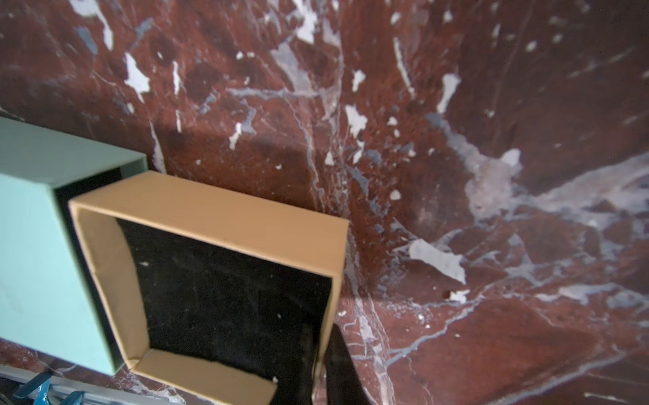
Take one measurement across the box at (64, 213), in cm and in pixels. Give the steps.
Physical size ≈ 9.3 cm
Edge pixels: (47, 353), (74, 136)
Size in pixels = √((74 − 47)² + (353 − 136)²) = 219 px
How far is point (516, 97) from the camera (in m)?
0.067
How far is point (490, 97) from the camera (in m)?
0.068
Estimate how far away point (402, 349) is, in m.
0.116
